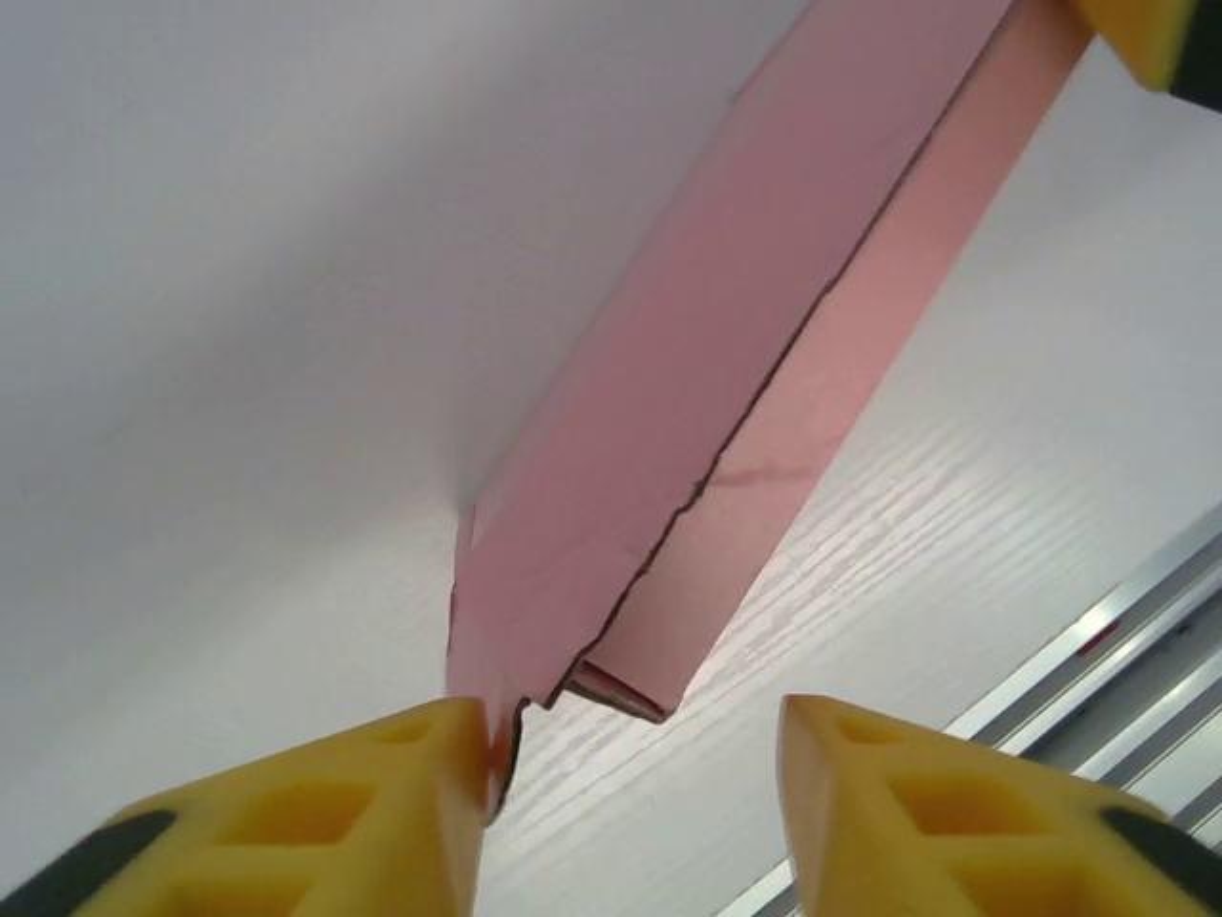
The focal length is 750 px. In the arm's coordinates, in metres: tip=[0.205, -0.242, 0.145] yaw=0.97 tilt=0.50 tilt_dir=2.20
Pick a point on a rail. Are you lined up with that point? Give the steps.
Rail: pixel (1127, 633)
Going straight down, the gripper lands at: (541, 580)
Offset right in the picture ≈ 0.196 m
Offset up in the picture ≈ -0.023 m
Picture right, in the arm's axes = (cos(yaw), sin(yaw)) = (cos(0.97), sin(0.97)) = (0.565, 0.825)
Picture up, in the arm's axes = (-sin(yaw), cos(yaw)) = (-0.825, 0.565)
Move = offset right × picture right + offset up × picture up = 0.196 × (0.565, 0.825) + (-0.023) × (-0.825, 0.565) = (0.130, 0.149) m
Target = tip + move = (0.205, -0.242) + (0.130, 0.149) = (0.335, -0.093) m
Distance to move = √(0.130² + 0.149²) = 0.198 m
Lined up (within 0.02 m)? 0.198 ≥ 0.02, so no
